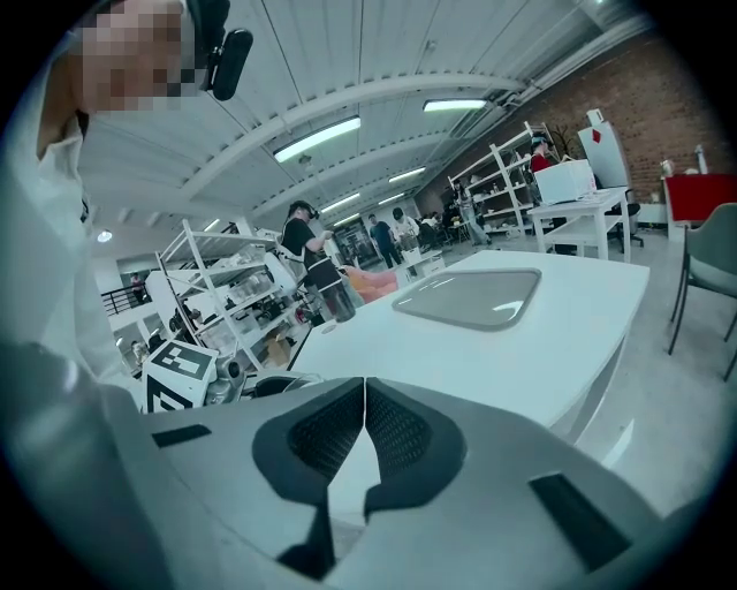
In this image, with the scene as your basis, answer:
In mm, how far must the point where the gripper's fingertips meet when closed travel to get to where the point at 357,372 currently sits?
234

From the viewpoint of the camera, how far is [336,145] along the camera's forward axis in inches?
101.63

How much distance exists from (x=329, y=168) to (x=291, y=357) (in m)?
3.721

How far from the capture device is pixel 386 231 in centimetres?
413.1

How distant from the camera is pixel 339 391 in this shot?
0.088 meters

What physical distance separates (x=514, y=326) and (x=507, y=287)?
0.473ft

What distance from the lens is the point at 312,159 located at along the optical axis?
2.689 m

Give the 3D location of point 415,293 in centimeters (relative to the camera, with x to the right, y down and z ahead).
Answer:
(15.1, 0.1, 55.3)

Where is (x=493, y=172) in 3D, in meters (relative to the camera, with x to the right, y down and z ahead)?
(3.025, -2.916, 3.182)

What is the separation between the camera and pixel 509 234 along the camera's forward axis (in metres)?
3.254

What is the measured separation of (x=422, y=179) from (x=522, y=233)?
3.385 metres

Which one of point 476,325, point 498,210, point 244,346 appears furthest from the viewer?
point 498,210

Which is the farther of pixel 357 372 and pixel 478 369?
pixel 357 372

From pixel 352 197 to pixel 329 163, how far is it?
143.1cm

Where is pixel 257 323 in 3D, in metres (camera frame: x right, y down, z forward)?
(-1.287, 0.353, 1.816)

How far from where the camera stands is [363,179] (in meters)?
4.396

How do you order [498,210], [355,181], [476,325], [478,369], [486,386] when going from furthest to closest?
[355,181] > [498,210] > [476,325] > [478,369] > [486,386]

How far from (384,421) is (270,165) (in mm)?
3463

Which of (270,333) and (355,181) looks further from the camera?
(355,181)

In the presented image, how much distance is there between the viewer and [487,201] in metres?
3.730

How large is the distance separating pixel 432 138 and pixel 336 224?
10.769 ft

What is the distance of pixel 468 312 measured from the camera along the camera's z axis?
0.325 metres

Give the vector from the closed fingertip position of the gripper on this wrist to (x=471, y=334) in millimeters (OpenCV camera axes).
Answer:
(187, 20, 167)

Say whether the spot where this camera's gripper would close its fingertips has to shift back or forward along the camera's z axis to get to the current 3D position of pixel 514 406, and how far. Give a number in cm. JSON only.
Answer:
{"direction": "forward", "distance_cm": 2.9}

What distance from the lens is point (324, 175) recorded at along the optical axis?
10.859ft

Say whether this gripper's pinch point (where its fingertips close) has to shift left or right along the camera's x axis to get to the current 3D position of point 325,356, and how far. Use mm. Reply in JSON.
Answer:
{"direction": "left", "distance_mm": 103}

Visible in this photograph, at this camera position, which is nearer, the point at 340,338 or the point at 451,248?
the point at 340,338
